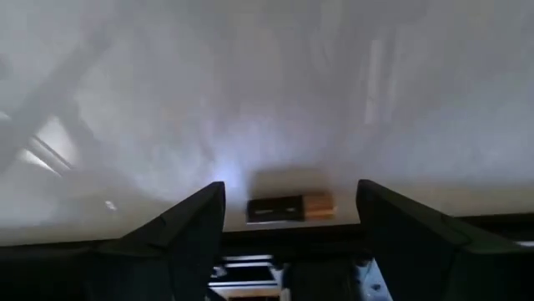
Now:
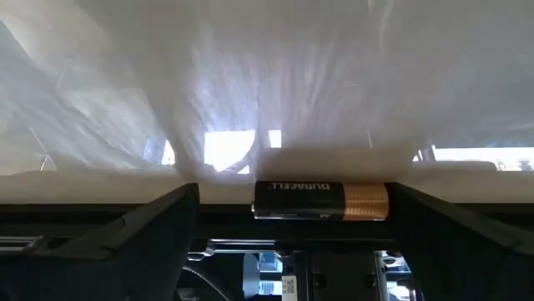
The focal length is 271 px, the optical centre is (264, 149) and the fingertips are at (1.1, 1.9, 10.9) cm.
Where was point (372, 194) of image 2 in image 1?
[322, 200]
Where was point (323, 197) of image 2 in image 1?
[291, 206]
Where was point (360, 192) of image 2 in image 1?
[314, 200]
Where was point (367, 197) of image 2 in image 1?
[319, 203]
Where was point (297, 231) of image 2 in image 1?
[283, 243]
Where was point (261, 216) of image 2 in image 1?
[252, 222]
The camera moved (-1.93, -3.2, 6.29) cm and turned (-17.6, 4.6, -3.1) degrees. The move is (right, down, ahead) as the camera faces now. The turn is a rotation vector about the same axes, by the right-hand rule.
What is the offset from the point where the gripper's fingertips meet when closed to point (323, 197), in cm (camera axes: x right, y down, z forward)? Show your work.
Same point in image 1: (291, 206)
Lens distortion: small
With the camera's turn undone = (291, 206) rotated by (17.6, -4.6, 3.1) degrees = (268, 123)
Disparity in y = 123 - 197 = -74 px
Pixels from centre = 123 - 149 = -26 px
Depth = (focal length · move down - pixels from centre · move ahead) / disparity = (271 · (-3.2) - (-26) · 6.29) / (-74) = (-867.2 - (-163.54)) / (-74) = -703.66 / (-74) = 9.5 cm
Right of the camera = (x - centre x) · depth / focal length = (323 - 264) · 9.5 / 271 = 2.1 cm
Down from the camera = (y - centre y) · depth / focal length = (197 - 149) · 9.5 / 271 = 1.7 cm
From the fingertips = (right, down, depth) - fingertips = (2.1, 1.7, 9.5) - (1.1, 1.9, 10.9) = (1.0, -0.2, -1.4) cm
If I closed now, would that point be between the fingertips? yes
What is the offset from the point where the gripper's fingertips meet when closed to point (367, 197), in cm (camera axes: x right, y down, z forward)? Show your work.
Same point in image 1: (319, 203)
Lens distortion: small
With the camera's turn undone = (319, 203) rotated by (17.6, -4.6, 3.1) degrees = (295, 121)
Disparity in y = 121 - 197 = -76 px
Pixels from centre = 121 - 149 = -28 px
Depth = (focal length · move down - pixels from centre · move ahead) / disparity = (271 · (-3.2) - (-28) · 6.29) / (-76) = (-867.2 - (-176.12)) / (-76) = -691.08 / (-76) = 9.1 cm
Right of the camera = (x - centre x) · depth / focal length = (367 - 264) · 9.1 / 271 = 3.5 cm
Down from the camera = (y - centre y) · depth / focal length = (197 - 149) · 9.1 / 271 = 1.6 cm
From the fingertips = (right, down, depth) - fingertips = (3.5, 1.6, 9.1) - (1.1, 1.9, 10.9) = (2.4, -0.3, -1.8) cm
If I closed now, would that point be between the fingertips? maybe
